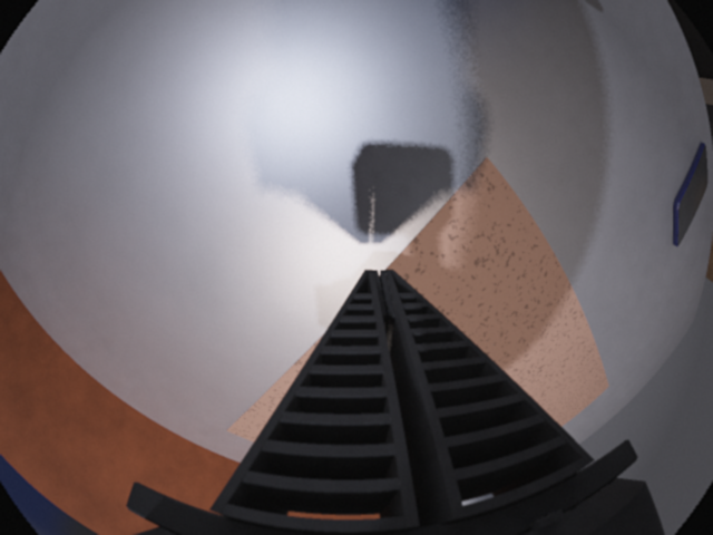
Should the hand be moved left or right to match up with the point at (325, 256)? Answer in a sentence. Horizontally, the point at (325, 256) is offset from the gripper to the left.
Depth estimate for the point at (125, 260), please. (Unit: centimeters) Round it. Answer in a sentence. The distance between the lens and the point at (125, 260) is 12 centimetres.
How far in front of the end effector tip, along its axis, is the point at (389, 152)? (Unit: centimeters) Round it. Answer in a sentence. For the fingertips to be even with the point at (389, 152), the arm must advance 3 centimetres.
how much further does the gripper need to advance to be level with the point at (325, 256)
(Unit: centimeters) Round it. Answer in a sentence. Moving straight along its axis, the tool tip reaches the level of the point at (325, 256) after 3 centimetres.
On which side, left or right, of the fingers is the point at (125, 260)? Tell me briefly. The point at (125, 260) is positioned to the gripper's left.
